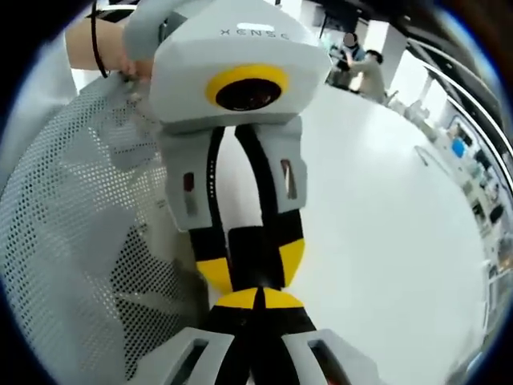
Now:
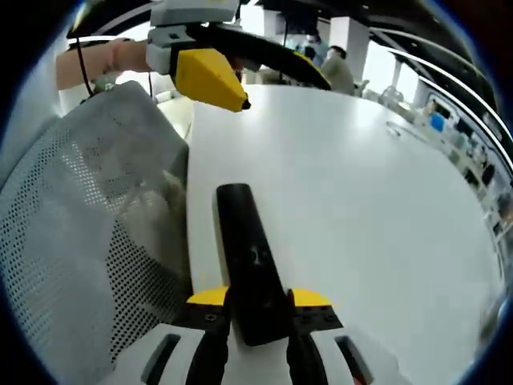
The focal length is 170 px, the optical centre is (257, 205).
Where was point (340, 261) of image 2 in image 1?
[348, 317]
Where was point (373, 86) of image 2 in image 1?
[402, 97]
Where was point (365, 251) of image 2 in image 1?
[372, 307]
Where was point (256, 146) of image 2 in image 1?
hidden
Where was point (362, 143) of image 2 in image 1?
[393, 175]
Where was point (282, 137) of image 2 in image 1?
[315, 156]
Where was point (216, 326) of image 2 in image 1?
on the gripper
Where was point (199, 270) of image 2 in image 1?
hidden
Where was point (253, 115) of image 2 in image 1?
hidden
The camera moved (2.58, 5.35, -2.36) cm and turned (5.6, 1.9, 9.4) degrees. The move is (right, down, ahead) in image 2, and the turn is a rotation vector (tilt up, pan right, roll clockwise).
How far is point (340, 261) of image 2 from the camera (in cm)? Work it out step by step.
In image 1: (348, 317)
Lens distortion: too large to triangulate
Depth by eye ≈ 13.8 cm
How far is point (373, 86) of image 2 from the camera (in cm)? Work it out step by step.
In image 1: (402, 97)
Lens distortion: too large to triangulate
Depth by eye ≈ 173.2 cm
